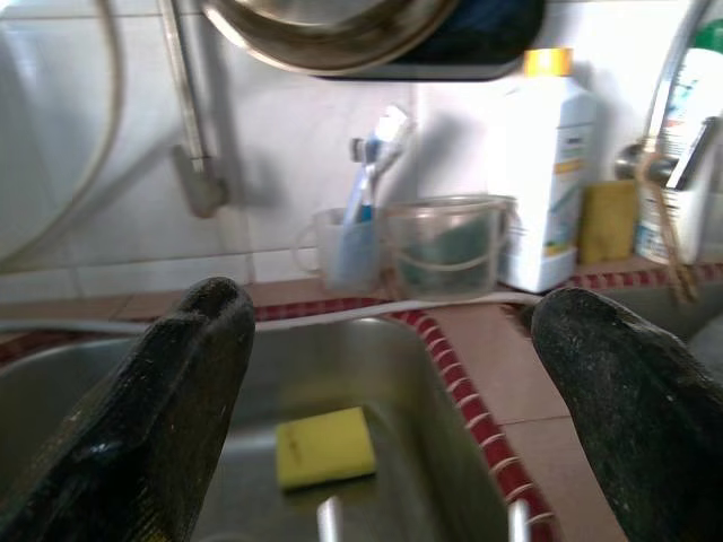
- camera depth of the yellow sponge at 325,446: 0.444 metres
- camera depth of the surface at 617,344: 0.074 metres
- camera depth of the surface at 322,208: 0.494 metres
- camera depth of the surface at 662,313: 0.498 metres
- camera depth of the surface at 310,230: 0.500 metres
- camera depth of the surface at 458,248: 0.403 metres
